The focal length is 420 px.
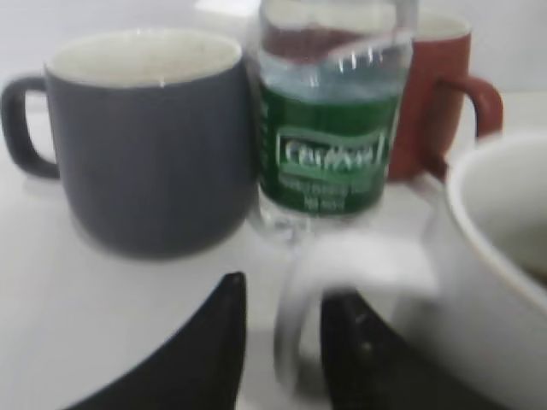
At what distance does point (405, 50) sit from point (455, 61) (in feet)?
0.25

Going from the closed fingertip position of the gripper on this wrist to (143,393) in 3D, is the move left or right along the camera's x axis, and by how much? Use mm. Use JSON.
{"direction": "left", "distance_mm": 22}

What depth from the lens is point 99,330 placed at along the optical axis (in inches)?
6.25

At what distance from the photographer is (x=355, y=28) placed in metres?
0.14

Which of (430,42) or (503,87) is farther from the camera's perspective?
(503,87)

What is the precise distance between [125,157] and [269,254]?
78 millimetres

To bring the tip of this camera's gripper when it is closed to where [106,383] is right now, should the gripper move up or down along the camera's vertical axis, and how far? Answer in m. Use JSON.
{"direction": "down", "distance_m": 0.029}

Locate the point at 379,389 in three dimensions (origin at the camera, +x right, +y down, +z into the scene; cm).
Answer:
(1.7, 3.1, 6.6)

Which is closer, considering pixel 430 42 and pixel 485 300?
pixel 485 300

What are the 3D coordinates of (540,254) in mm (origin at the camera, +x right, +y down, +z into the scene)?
(80, 19, 128)

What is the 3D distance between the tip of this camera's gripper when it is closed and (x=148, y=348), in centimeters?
6.2

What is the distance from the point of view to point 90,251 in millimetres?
196

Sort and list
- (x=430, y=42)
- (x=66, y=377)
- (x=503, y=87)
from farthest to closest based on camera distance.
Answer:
(x=503, y=87) > (x=430, y=42) > (x=66, y=377)

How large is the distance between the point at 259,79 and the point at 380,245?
96mm

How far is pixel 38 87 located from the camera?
19.3 centimetres

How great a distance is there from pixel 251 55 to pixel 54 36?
21.6 centimetres

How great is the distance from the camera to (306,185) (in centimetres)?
17.0

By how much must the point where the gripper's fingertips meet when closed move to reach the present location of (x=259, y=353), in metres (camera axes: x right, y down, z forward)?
(-0.008, 0.023, 0.031)

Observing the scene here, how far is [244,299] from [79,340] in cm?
8.4

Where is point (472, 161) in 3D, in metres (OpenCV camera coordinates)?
(0.048, -0.007, 0.103)

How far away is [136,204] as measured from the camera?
0.549 ft

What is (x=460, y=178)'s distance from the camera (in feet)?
0.32

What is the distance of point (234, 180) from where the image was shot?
0.18 metres

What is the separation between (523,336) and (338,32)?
10.6 centimetres

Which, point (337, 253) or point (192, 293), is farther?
point (192, 293)

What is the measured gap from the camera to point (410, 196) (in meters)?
0.24

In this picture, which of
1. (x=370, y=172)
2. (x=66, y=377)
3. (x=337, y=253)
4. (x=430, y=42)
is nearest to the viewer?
(x=337, y=253)
